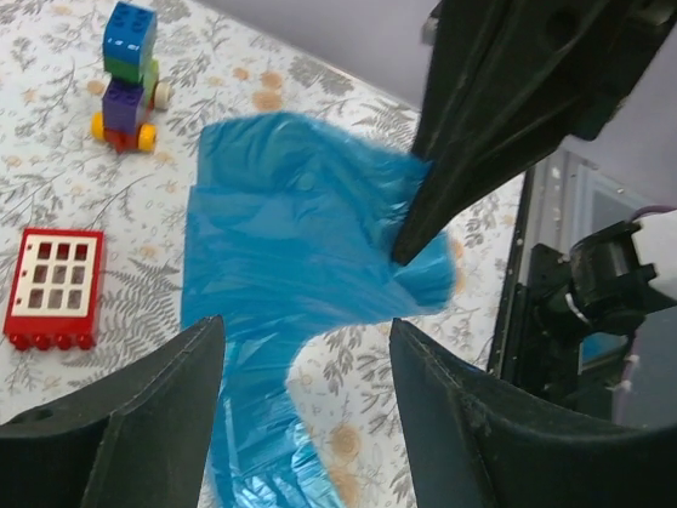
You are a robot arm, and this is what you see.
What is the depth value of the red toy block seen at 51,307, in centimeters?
38 cm
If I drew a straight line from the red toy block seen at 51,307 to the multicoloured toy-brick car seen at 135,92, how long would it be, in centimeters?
22 cm
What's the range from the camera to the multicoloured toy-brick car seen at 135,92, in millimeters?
451 mm
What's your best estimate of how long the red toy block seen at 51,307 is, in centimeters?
10 cm
